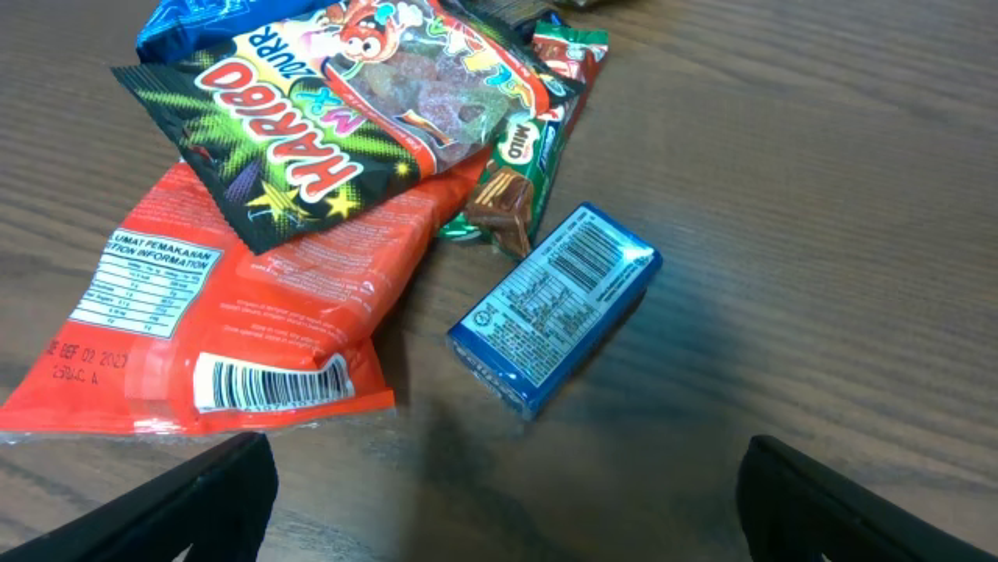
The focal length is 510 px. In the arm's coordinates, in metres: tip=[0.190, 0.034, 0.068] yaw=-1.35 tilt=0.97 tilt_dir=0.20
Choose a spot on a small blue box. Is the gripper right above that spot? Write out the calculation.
Small blue box: at (532, 328)
Where the gripper would land: (491, 504)
Gap right in the picture ≈ 0.013 m
Gap up in the picture ≈ 0.052 m
Picture right, in the arm's axes = (cos(yaw), sin(yaw)) = (cos(-1.35), sin(-1.35)) = (0.219, -0.976)
Picture up, in the arm's axes = (-sin(yaw), cos(yaw)) = (0.976, 0.219)
Move = gap right × picture right + gap up × picture up = 0.013 × (0.219, -0.976) + 0.052 × (0.976, 0.219) = (0.054, -0.001) m
New position = tip + move = (0.190, 0.034) + (0.054, -0.001) = (0.244, 0.033) m
Length of the move = √(0.054² + (-0.001)²) = 0.054 m
Lined up (within 0.02 m)? 0.054 ≥ 0.02, so no
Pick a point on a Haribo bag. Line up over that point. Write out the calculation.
Haribo bag: at (334, 106)
Where the gripper would land: (491, 504)
Gap right in the picture ≈ -0.066 m
Gap up in the picture ≈ 0.142 m
Picture right, in the arm's axes = (cos(yaw), sin(yaw)) = (cos(-1.35), sin(-1.35)) = (0.219, -0.976)
Picture up, in the arm's axes = (-sin(yaw), cos(yaw)) = (0.976, 0.219)
Move = gap right × picture right + gap up × picture up = -0.066 × (0.219, -0.976) + 0.142 × (0.976, 0.219) = (0.124, 0.096) m
New position = tip + move = (0.190, 0.034) + (0.124, 0.096) = (0.314, 0.130) m
Length of the move = √(0.124² + 0.096²) = 0.157 m
Already lined up (within 0.02 m)? 0.157 ≥ 0.02, so no
